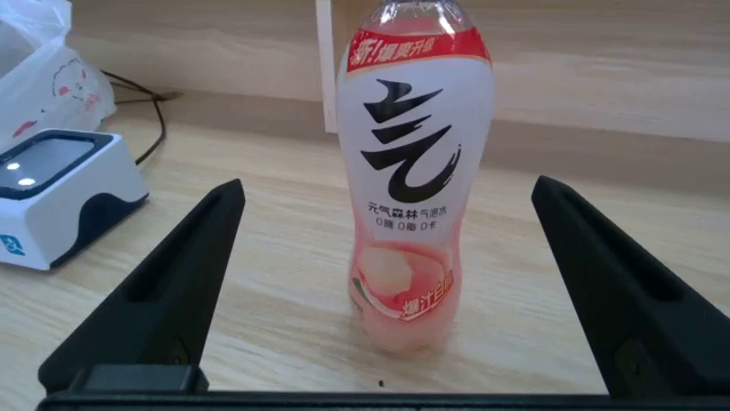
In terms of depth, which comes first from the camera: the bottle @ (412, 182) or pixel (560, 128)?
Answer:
The bottle @ (412, 182)
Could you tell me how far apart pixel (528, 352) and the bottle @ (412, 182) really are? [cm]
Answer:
14.6cm
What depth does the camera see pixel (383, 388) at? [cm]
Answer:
20.5cm
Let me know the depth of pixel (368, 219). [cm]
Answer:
16.7cm
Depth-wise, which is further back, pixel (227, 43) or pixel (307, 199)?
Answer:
Pixel (227, 43)
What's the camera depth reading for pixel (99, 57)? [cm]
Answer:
68.2cm
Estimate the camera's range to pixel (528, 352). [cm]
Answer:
22.2cm
